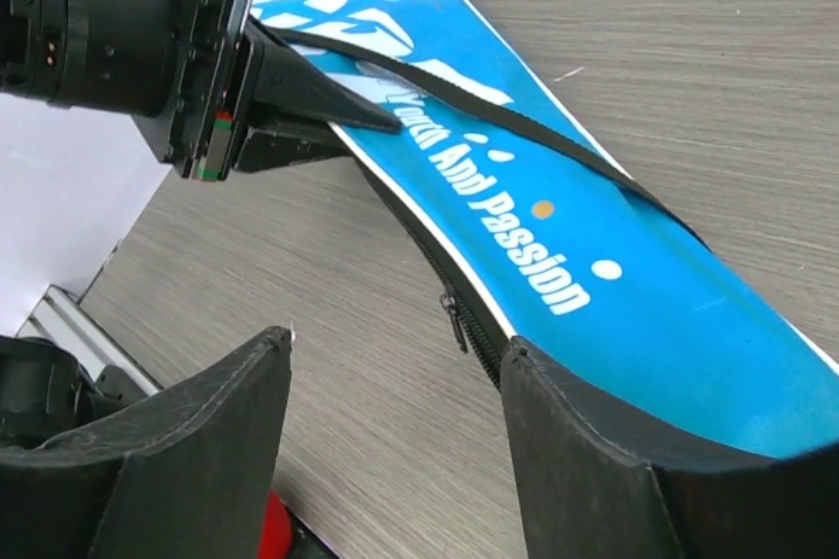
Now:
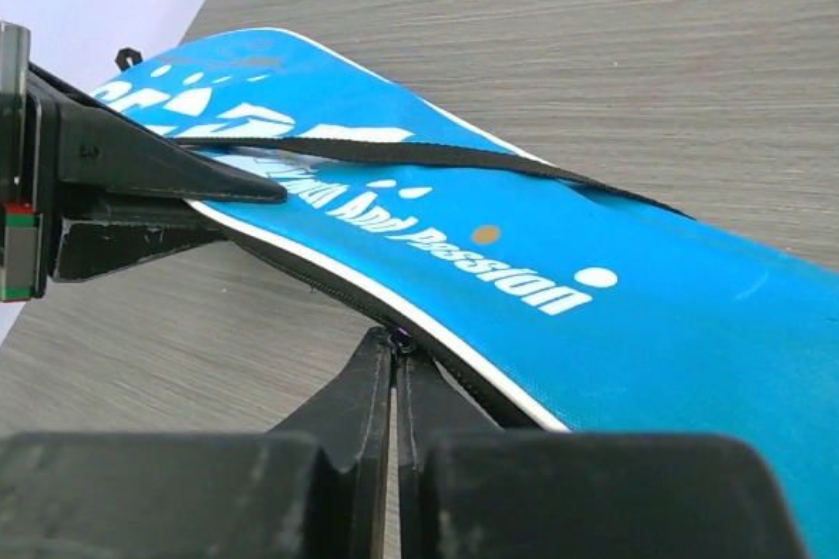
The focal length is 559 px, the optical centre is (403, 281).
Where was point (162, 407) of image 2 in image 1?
[264, 295]
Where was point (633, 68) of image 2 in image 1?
[755, 18]
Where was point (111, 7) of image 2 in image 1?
out of view
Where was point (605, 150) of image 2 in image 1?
[710, 97]
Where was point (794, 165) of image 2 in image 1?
out of view
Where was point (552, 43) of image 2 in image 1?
out of view
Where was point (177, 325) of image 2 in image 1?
[283, 226]
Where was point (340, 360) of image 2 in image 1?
[427, 269]
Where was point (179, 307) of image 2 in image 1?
[286, 211]
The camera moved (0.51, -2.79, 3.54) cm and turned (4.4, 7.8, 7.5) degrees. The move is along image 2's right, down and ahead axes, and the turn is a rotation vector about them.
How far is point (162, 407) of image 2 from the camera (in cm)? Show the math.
In image 1: (264, 295)
Lens distortion: small
Corrected for the turn = (264, 295) rotated by (-4.4, -7.8, -7.5) degrees = (185, 364)
Shift in y = 364 - 407 = -43 px
Pixels from centre = 364 - 281 = 83 px
Depth = (focal length × move down - pixels from centre × move ahead) / shift = (559 × (-2.79) - 83 × 3.54) / (-43) = (-1559.61 - 293.82) / (-43) = -1853.43 / (-43) = 43.1 cm
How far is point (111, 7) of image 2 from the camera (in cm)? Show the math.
In image 1: out of view, so can't triangulate
Estimated depth ≈ 65.7 cm
